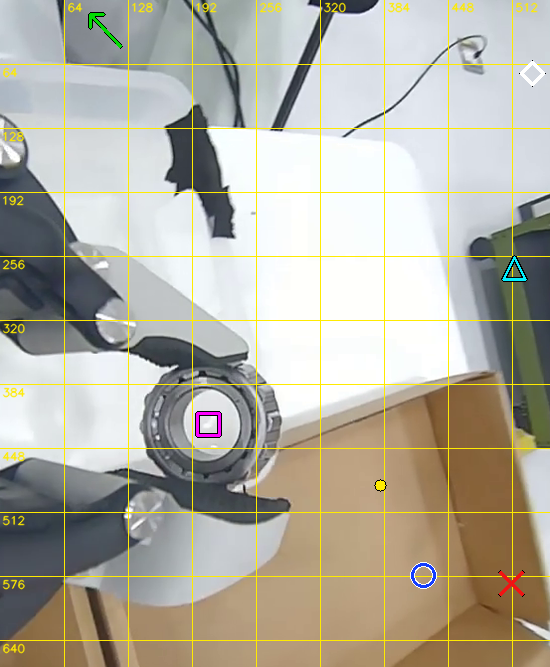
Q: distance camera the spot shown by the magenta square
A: Roughly 4.8 inches from the viewpoint.
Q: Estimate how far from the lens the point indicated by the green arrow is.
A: That's 37.8 inches.
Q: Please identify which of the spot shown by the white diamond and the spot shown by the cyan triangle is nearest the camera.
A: The closer one is the spot shown by the cyan triangle.
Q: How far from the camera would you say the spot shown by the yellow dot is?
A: Close to 14.3 inches.
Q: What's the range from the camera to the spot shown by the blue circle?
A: I'd say 14.3 inches.
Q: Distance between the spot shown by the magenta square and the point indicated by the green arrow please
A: Roughly 43.6 inches in a straight line.
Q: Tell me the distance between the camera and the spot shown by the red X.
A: Estimated at 14.3 inches.
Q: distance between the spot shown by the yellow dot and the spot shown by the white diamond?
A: Approximately 81.3 inches.
